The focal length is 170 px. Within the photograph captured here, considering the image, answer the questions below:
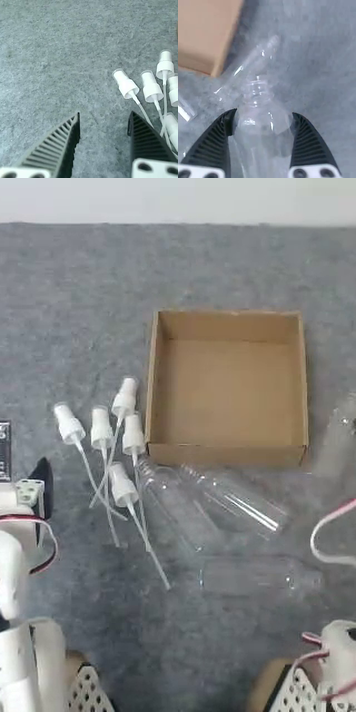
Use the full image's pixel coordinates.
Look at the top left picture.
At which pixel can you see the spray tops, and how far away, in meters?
[153,89], 0.190 meters

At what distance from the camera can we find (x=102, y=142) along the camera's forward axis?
19.2cm

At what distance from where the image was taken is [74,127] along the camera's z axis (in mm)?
110

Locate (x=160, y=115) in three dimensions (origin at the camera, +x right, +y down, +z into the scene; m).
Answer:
(0.082, 0.030, 0.187)

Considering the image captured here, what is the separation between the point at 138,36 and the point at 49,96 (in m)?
0.15

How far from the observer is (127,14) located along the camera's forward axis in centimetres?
26.5

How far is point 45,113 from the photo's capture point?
220mm

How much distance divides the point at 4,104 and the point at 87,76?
0.12 metres

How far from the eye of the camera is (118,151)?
18.5 centimetres

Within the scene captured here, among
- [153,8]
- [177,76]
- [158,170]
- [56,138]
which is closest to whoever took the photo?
[158,170]

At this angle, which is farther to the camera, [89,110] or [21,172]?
[89,110]

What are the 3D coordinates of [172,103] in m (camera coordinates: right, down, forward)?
(0.096, 0.016, 0.186)

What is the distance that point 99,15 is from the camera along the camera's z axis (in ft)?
0.91

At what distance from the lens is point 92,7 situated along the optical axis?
28.7cm

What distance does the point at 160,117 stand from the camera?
18.7 centimetres

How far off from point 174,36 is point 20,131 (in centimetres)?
24.6

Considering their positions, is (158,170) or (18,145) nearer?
(158,170)

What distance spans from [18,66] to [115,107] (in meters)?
0.16
